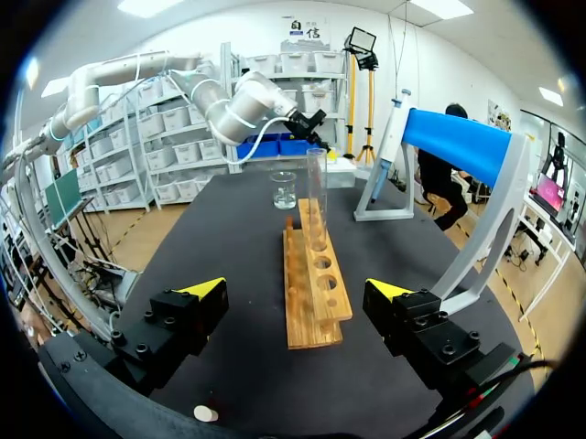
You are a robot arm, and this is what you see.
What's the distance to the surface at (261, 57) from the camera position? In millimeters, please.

~1399 mm.

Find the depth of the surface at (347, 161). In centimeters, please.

~64.3 cm.

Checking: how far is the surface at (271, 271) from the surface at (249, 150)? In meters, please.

~1.700 m.

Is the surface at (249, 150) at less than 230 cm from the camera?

Yes.

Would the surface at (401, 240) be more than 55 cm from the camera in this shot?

No.

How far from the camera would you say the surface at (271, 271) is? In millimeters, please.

~322 mm.

